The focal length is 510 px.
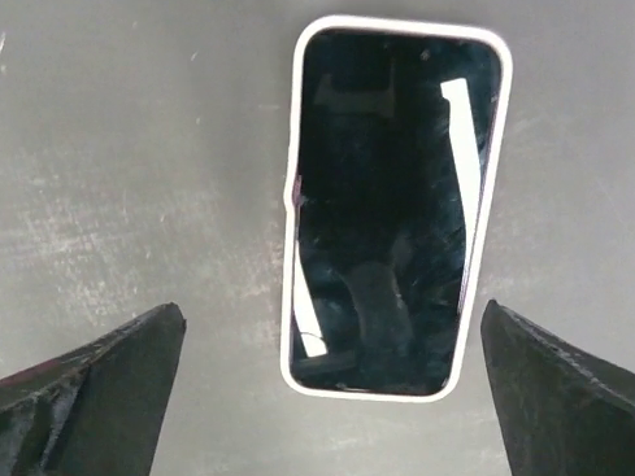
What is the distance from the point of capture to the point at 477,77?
6.90 inches

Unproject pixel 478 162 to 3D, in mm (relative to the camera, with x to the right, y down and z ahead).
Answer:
(59, -28, 184)

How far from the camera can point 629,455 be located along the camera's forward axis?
0.237 ft

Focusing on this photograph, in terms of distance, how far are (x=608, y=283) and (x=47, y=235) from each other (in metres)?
0.235

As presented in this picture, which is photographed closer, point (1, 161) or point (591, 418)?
point (591, 418)

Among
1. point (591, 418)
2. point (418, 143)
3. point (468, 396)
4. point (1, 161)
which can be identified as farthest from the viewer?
point (468, 396)

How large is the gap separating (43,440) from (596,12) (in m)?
0.204

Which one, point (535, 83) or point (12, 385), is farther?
point (535, 83)

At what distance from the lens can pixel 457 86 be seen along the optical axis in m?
0.176

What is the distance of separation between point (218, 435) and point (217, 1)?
0.616ft

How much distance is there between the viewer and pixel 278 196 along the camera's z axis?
0.665 ft

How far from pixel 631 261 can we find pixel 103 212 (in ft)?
0.716

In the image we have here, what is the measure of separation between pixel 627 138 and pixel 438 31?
0.086m

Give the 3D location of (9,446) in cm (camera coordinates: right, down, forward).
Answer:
(-4.3, 2.9, 7.2)

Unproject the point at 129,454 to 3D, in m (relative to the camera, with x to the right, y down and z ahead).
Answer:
(-0.041, 0.047, 0.112)

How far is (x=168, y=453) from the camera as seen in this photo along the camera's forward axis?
247mm

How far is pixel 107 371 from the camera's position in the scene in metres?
0.102

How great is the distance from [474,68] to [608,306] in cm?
12.0

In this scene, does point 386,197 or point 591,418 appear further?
point 386,197

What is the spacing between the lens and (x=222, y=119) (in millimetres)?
194

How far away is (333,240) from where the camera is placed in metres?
0.197

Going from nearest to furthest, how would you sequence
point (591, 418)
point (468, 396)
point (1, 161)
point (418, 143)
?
1. point (591, 418)
2. point (418, 143)
3. point (1, 161)
4. point (468, 396)

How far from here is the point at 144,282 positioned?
21.7 cm
